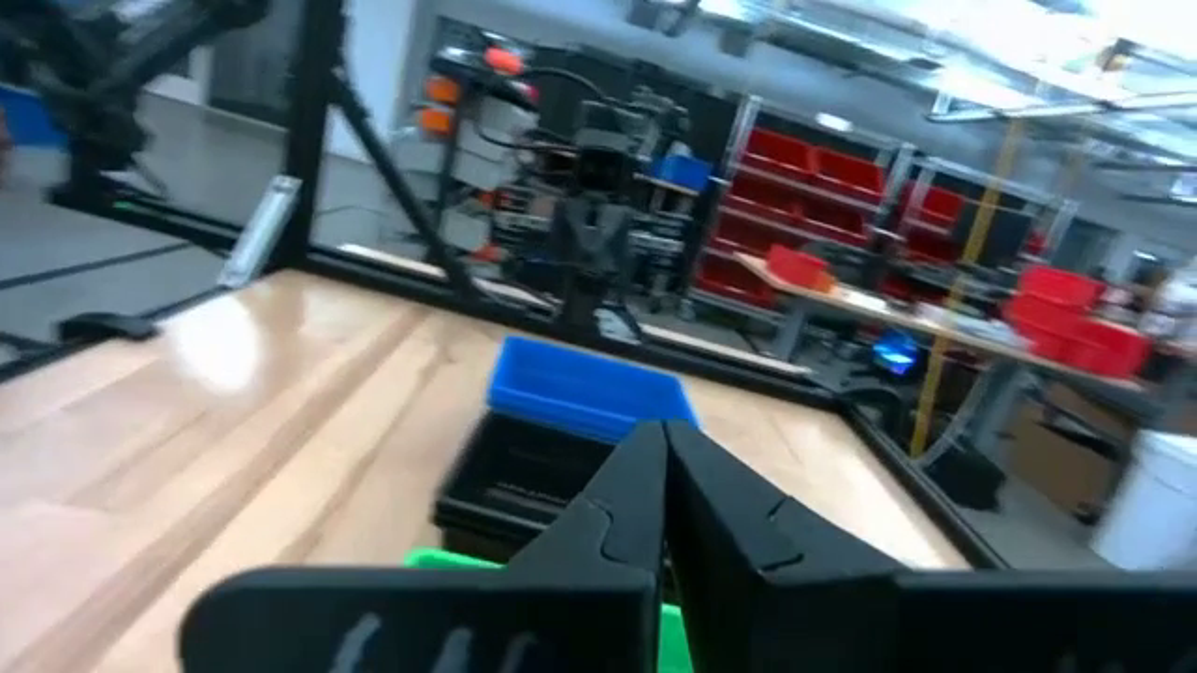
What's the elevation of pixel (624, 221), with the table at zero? Relative to the table, the height of pixel (624, 221) is 0.179m.
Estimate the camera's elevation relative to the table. The camera is 0.238m above the table.
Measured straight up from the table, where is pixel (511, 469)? Relative to the table, the height of pixel (511, 469) is 0.034m.
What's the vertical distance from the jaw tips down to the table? The fingertips are 0.190m off the table.
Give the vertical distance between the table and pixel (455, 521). Measured up from the table, pixel (455, 521) is at 0.059m.
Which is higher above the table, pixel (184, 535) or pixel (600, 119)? Of pixel (184, 535) and pixel (600, 119), pixel (600, 119) is higher.
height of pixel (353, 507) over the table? Measured up from the table, pixel (353, 507) is at 0.000m.
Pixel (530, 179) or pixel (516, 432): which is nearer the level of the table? The one that's lower is pixel (516, 432).
